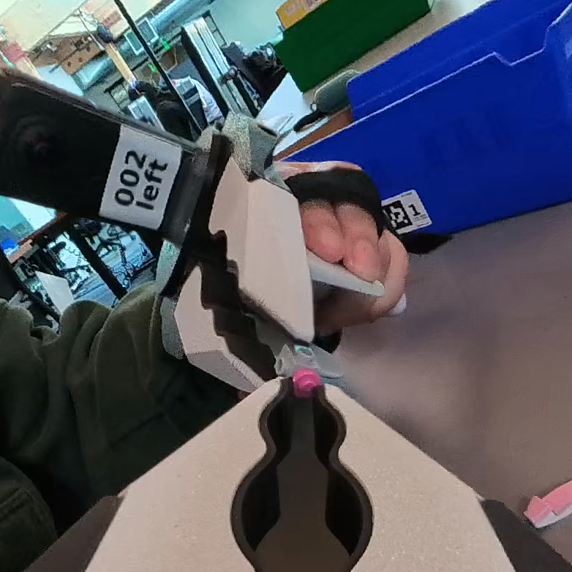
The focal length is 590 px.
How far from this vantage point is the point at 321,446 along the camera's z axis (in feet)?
0.41

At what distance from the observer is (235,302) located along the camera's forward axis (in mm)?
224

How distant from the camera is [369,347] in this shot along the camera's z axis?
38.2cm

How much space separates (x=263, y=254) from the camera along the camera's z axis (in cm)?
17.4

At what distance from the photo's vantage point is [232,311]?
198 mm

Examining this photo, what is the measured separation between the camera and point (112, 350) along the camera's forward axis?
38.3cm

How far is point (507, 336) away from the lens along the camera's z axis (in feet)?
1.01

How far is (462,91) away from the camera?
1.292ft

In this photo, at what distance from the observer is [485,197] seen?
431mm

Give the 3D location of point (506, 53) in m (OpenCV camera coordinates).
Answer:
(0.192, -0.189, 0.572)
